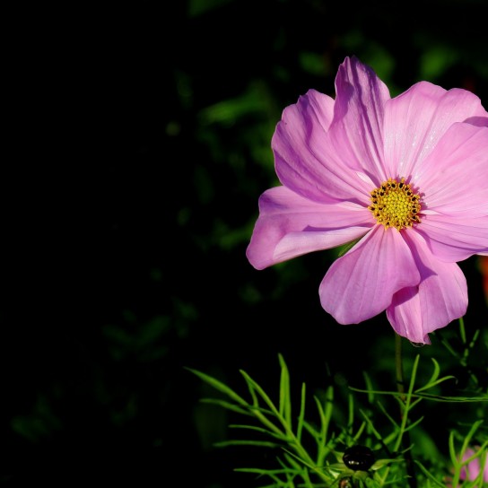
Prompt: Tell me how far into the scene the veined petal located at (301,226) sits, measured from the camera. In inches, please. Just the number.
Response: 11.8

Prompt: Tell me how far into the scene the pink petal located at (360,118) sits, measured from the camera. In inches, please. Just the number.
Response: 12.2

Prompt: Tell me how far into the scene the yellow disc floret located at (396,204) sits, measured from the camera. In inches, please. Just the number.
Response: 12.3

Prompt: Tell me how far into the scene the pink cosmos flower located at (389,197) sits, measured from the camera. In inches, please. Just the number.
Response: 12.3

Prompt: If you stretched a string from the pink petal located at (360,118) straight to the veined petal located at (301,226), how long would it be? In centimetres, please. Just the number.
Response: 3.8

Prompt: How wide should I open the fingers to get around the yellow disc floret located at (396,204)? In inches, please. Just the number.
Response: 0.6

